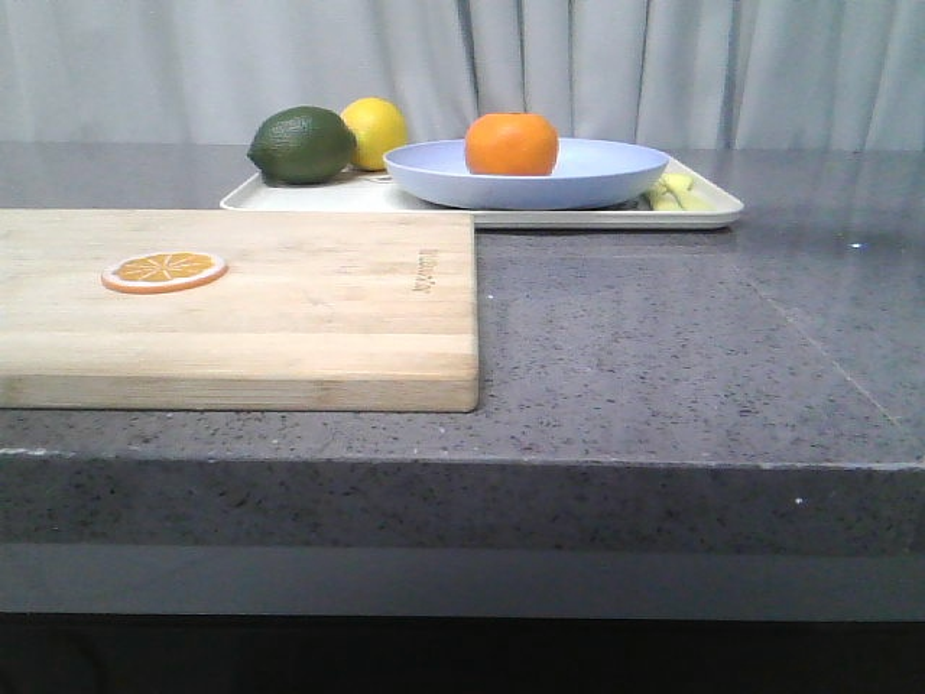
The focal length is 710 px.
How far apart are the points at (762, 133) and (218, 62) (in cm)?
63.0
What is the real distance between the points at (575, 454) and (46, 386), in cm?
19.7
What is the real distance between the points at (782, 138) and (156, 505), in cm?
79.9
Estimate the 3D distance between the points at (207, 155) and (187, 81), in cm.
8.4
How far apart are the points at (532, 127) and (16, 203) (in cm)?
69.3
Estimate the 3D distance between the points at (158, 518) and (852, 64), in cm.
89.4
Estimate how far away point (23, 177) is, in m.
0.867
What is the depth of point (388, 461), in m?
0.247
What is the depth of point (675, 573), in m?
0.288
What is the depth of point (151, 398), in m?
0.269
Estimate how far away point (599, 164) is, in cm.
63.7
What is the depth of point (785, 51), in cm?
78.5
